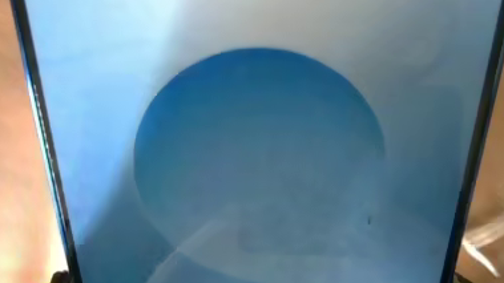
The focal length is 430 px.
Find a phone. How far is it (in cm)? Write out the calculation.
Pixel: (265, 39)
Edges: (44, 143), (482, 143)
Span in pixels = 482 - 44 = 438 px
True span ~ 7.7 cm
Distance from the camera = focal length * true span / span in pixels = 430 * 7.7 / 438 = 7.6 cm
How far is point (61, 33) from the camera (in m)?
0.069
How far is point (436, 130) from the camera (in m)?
0.074
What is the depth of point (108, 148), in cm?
7.6
